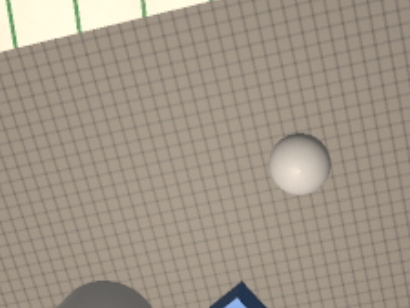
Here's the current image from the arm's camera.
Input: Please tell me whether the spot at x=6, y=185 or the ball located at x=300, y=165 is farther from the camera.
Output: The spot at x=6, y=185 is more distant.
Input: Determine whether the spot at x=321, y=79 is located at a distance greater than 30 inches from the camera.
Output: No.
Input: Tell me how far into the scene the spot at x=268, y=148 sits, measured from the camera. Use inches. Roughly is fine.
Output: 16 inches from the camera.
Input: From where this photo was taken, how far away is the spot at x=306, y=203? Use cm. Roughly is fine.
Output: That's 40 centimeters.
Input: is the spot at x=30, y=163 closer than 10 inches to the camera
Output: No.
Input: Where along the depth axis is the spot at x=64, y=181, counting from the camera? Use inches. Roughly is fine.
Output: Around 17 inches.
